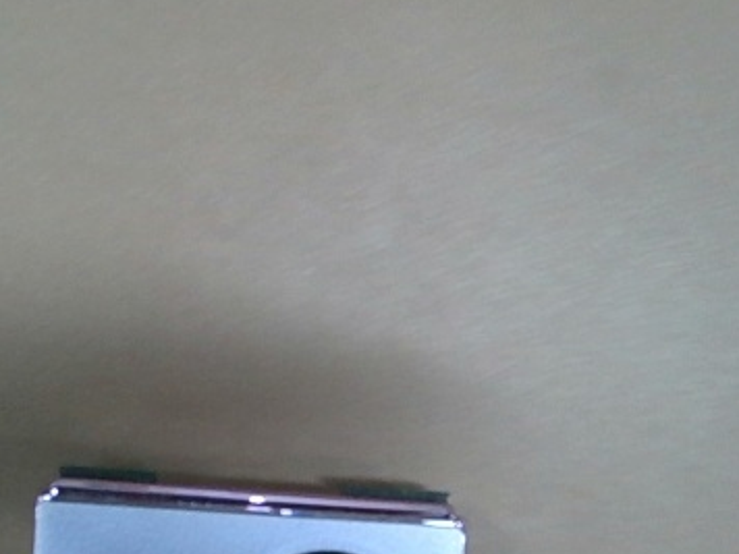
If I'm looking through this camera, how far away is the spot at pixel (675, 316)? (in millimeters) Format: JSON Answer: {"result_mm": 162}
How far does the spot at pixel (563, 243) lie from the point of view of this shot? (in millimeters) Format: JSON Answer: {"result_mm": 161}
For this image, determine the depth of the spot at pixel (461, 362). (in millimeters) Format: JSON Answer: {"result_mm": 158}
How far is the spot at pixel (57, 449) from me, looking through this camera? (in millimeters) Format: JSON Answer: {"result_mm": 151}
